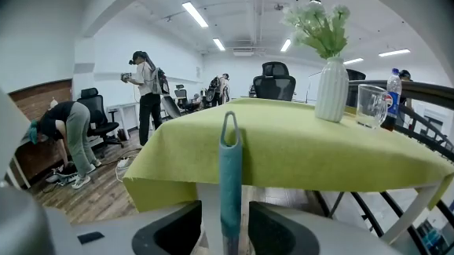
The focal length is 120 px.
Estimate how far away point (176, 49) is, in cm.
342.7
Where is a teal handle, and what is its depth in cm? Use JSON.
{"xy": [230, 154], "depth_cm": 9.5}
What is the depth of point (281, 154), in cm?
9.5
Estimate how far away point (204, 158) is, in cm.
10.8
